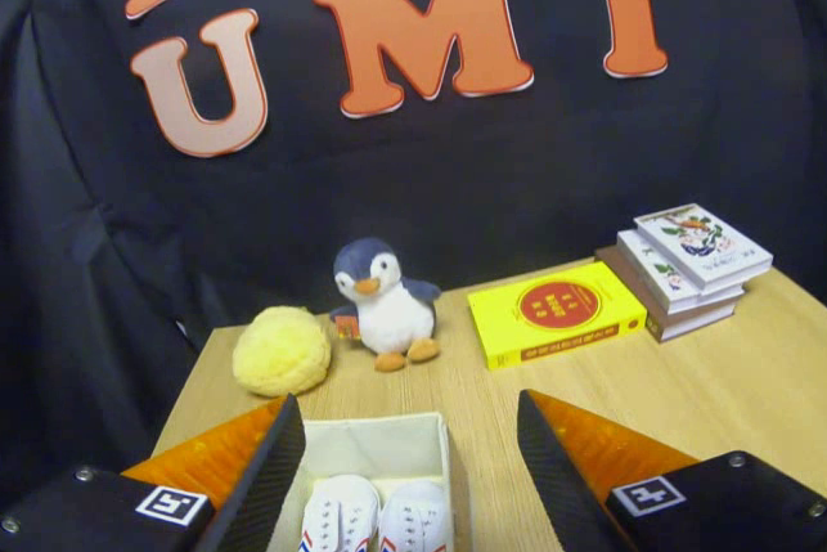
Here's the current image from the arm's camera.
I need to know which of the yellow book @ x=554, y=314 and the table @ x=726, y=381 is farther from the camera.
The yellow book

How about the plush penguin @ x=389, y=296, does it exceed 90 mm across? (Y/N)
Y

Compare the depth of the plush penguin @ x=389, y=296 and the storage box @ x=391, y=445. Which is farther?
The plush penguin

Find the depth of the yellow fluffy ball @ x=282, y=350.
Approximately 571 mm

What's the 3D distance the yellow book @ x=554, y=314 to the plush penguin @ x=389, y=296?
Approximately 261 mm

